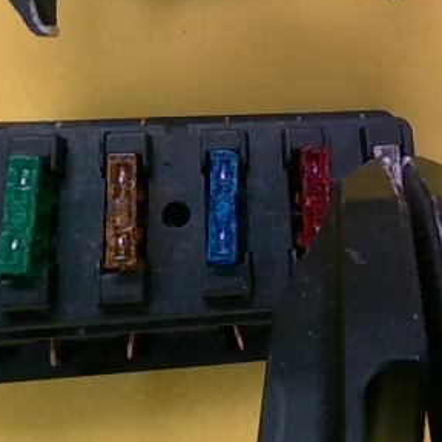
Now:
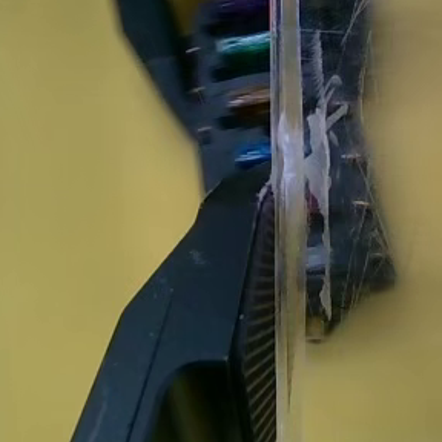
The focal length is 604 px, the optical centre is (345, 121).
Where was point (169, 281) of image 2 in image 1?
on the gripper
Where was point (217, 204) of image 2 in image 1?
on the gripper
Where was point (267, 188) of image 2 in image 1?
on the gripper
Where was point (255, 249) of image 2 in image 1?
on the gripper
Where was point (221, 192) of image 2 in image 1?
on the gripper
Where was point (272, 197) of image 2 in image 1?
on the gripper
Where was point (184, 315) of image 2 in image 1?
on the gripper
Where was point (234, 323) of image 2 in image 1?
on the gripper
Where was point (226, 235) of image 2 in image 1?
on the gripper
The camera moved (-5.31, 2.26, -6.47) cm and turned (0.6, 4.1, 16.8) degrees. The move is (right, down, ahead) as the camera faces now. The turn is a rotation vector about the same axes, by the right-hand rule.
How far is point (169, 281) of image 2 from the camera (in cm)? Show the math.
In image 1: it moves with the camera, so can't triangulate
Depth ~ 6.7 cm
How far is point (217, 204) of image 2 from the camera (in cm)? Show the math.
In image 1: it moves with the camera, so can't triangulate
Depth ~ 7.6 cm
